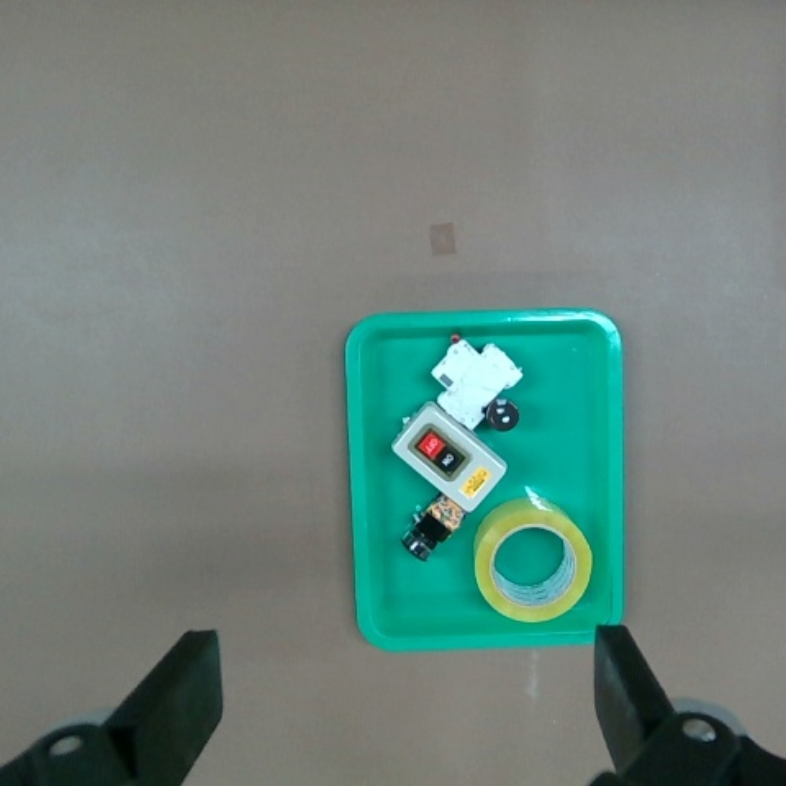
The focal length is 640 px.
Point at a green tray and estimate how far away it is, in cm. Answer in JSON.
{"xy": [564, 454], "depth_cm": 63.8}
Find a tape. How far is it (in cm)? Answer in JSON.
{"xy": [541, 601], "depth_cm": 61.0}
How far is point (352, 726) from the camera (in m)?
0.659
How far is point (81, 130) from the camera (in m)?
0.603
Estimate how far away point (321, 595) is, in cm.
64.6
